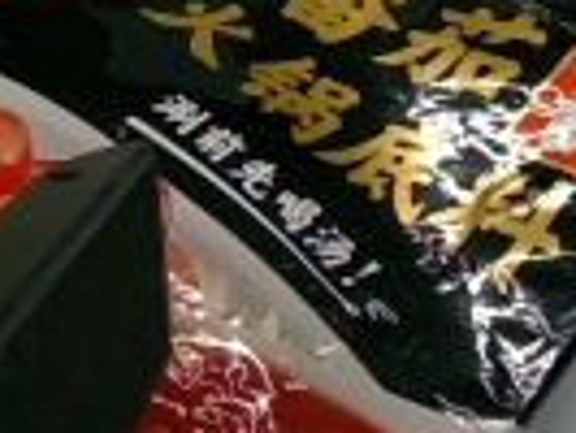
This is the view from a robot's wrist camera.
Of the two, the point at (153,145) and the point at (88,235), the farther is the point at (153,145).
The point at (288,274) is at a depth of 12 cm.
Between the point at (179,404) and the point at (517,179), the one lying at greater depth is the point at (517,179).
The z-distance from the camera to the point at (400,417) is 11 cm.
The direct distance between the point at (322,283) and the point at (517,179) works out to 3 cm.
